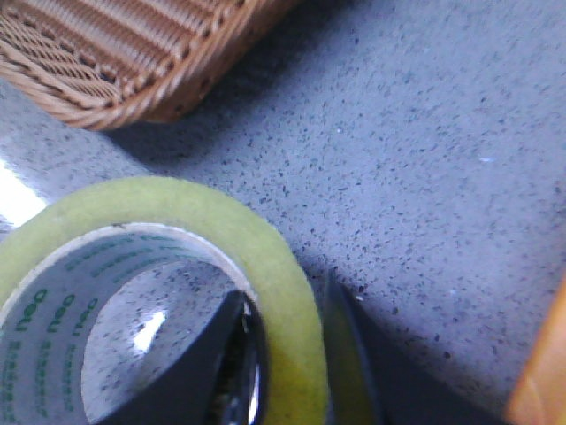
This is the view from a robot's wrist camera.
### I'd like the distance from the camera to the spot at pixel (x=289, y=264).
Approximately 4.4 in.

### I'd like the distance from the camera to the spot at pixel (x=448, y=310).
Approximately 7.7 in.

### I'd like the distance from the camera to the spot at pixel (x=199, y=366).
Approximately 3.1 in.

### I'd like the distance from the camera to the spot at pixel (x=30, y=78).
Approximately 8.0 in.

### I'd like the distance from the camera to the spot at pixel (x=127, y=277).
Approximately 6.1 in.

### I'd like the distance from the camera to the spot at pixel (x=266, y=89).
Approximately 10.2 in.

